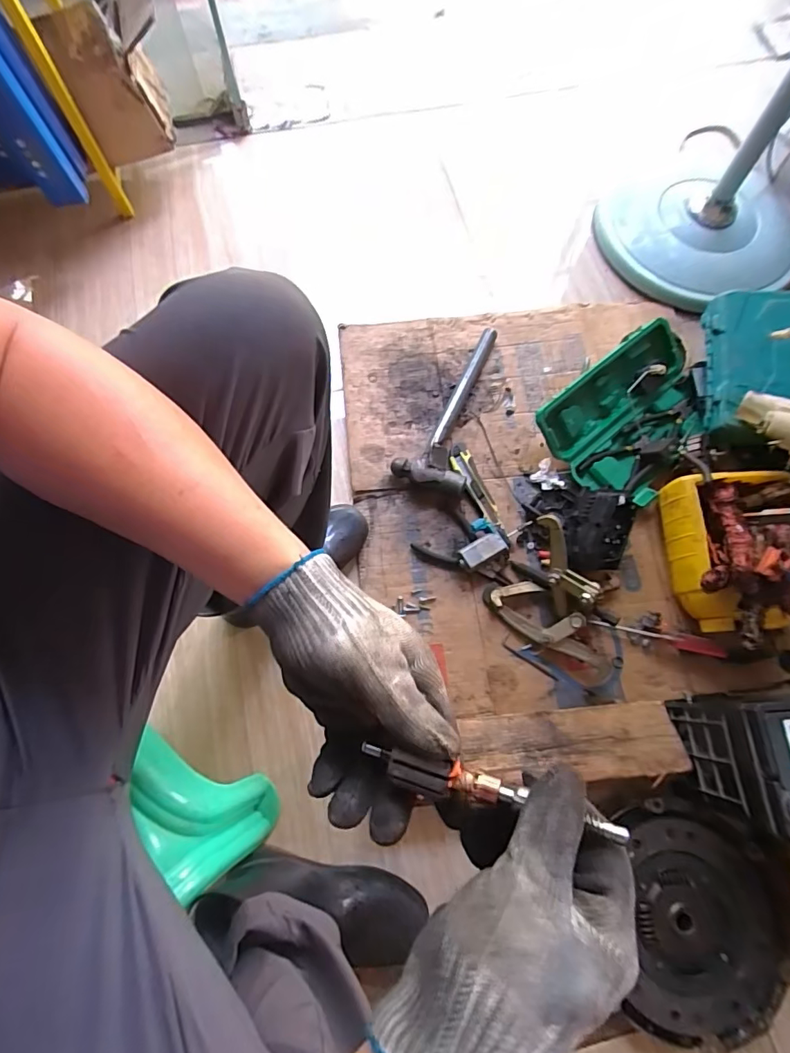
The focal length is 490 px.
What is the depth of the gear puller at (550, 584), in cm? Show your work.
Edge pixels: (487, 587), (600, 669)
True size ~ 19.4 cm
Size in pixels = sqrt((600 - 487)**2 + (669 - 587)**2) = 140 px
Depth = focal length * true size / size in pixels = 490 * 19.4 / 140 = 67.9 cm
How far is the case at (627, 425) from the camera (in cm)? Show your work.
Edge pixels: (554, 458), (685, 349)
True size ~ 27.6 cm
Size in pixels = sqrt((685 - 554)**2 + (458 - 349)**2) = 170 px
Depth = focal length * true size / size in pixels = 490 * 27.6 / 170 = 79.6 cm
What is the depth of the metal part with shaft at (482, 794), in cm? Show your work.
Edge pixels: (386, 770), (629, 831)
True size ~ 12.9 cm
Size in pixels = sqrt((629 - 386)**2 + (831 - 770)**2) = 251 px
Depth = focal length * true size / size in pixels = 490 * 12.9 / 251 = 25.2 cm
